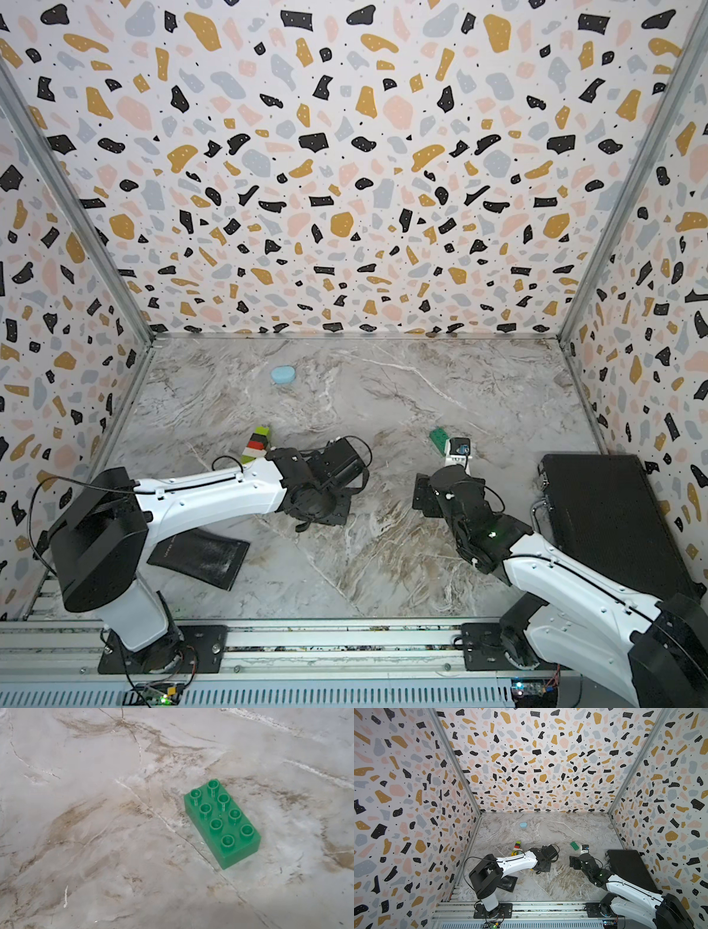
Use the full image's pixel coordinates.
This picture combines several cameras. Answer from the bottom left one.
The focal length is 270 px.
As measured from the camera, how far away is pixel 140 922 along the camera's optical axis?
19.0 cm

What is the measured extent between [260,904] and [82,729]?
0.265 m

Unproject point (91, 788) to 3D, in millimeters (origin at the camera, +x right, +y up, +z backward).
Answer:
(-85, 26, -272)

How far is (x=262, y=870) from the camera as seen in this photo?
0.201 metres

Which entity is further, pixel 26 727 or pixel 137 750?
pixel 26 727

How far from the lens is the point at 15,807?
27.3cm

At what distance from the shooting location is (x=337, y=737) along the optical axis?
0.866 ft

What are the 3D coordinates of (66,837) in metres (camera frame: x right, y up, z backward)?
(-0.102, -0.017, -0.243)

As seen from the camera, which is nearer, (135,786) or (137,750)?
(135,786)

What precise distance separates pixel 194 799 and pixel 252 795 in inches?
2.25

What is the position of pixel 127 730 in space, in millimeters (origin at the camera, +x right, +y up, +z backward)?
(-55, 88, -312)

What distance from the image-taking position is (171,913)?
0.628ft

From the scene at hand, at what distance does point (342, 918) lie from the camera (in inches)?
6.91

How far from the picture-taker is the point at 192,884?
202 mm

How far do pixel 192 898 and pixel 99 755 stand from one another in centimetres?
18.1

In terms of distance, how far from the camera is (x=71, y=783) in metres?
0.280

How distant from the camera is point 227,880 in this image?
201 mm

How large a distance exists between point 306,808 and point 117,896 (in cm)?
16.6

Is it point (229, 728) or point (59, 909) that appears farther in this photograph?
point (229, 728)

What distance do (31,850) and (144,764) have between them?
133mm

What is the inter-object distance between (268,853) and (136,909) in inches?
4.31

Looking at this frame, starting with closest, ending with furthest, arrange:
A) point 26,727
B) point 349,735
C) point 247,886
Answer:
point 247,886 < point 349,735 < point 26,727

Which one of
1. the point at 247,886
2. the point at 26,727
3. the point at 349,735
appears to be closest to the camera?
the point at 247,886
